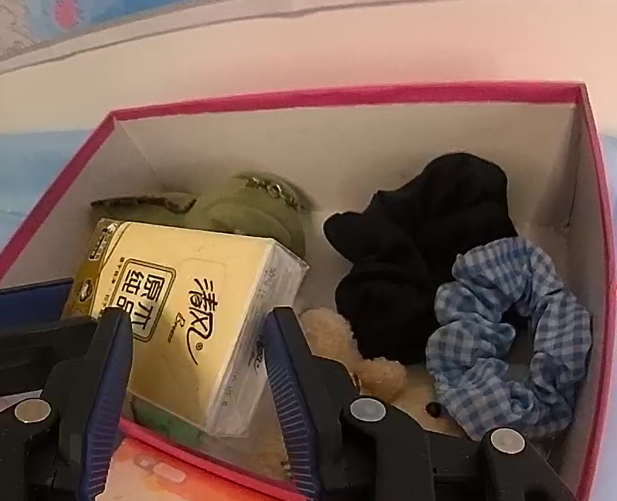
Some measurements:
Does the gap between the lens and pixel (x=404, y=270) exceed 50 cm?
No.
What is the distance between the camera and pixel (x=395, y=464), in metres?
The estimated depth of pixel (x=395, y=464) from the camera is 0.075 m.
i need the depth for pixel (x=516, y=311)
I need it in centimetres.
Pixel (x=516, y=311) sits 19.0 cm from the camera.
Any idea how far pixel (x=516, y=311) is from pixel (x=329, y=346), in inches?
The 3D distance between pixel (x=516, y=311) and pixel (x=329, y=346) comes to 3.3 in.
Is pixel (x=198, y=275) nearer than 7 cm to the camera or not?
No.
